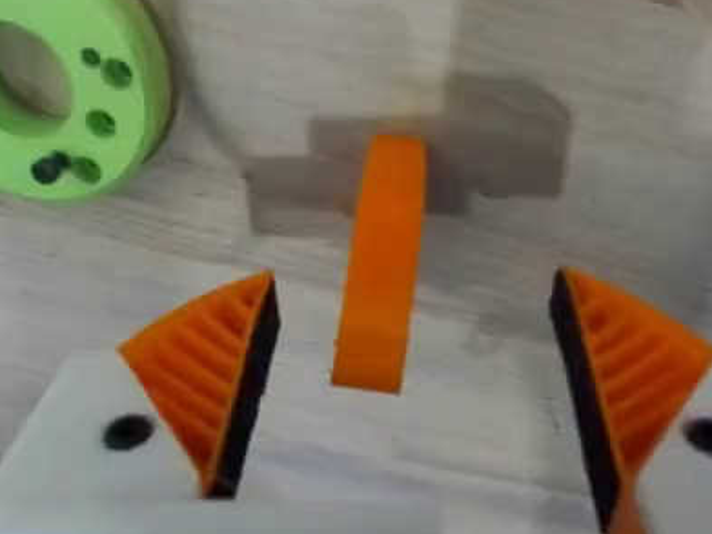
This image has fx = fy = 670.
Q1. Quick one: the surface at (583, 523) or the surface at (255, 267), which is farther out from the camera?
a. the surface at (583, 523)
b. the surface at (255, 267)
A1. a

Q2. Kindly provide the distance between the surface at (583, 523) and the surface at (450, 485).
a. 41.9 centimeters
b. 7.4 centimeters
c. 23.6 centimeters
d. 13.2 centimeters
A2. b

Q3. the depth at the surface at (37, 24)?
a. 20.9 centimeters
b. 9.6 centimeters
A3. a

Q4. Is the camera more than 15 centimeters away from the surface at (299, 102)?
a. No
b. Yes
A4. b

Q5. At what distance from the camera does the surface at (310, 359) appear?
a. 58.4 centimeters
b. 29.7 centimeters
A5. b

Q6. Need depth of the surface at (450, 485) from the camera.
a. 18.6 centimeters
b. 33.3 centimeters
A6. b

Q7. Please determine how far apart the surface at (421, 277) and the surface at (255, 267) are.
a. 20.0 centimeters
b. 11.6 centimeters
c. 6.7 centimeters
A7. c

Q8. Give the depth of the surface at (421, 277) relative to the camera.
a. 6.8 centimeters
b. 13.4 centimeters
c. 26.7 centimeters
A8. c

